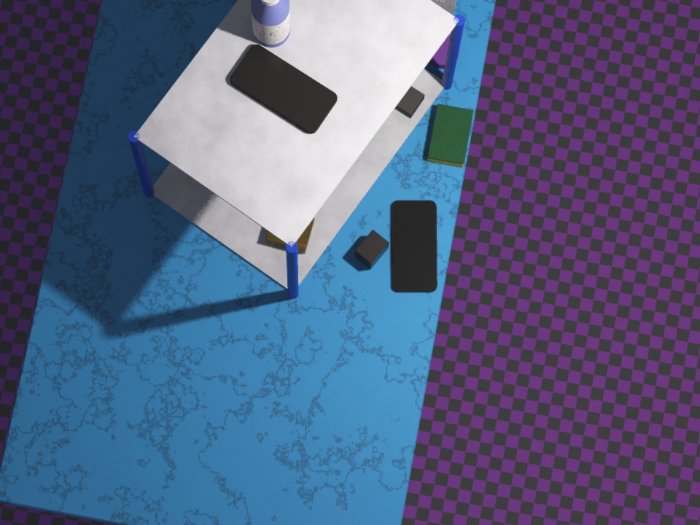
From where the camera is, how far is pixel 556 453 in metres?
4.34

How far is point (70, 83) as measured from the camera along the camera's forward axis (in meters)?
4.48

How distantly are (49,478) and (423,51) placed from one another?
86.8cm

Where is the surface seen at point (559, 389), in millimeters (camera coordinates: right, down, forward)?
(389, 236, 4364)

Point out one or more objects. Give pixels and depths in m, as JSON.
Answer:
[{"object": "phone", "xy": [414, 246], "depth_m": 3.661}, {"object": "sponge", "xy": [450, 135], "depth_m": 3.682}]

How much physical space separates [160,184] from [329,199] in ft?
0.88

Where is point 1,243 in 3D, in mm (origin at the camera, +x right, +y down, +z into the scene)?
(-654, -35, 4406)

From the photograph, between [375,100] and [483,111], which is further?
[483,111]

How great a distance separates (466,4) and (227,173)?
24.05 inches

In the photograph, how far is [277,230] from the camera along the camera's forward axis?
3339 millimetres

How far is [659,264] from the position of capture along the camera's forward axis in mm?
4419

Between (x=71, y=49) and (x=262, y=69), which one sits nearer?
(x=262, y=69)

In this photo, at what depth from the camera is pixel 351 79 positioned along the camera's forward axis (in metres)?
3.39

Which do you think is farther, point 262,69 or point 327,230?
point 327,230

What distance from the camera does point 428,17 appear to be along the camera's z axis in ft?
11.19

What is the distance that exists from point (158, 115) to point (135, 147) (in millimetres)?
60

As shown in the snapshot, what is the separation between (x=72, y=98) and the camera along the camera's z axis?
14.666 feet

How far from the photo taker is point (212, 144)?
11.039ft
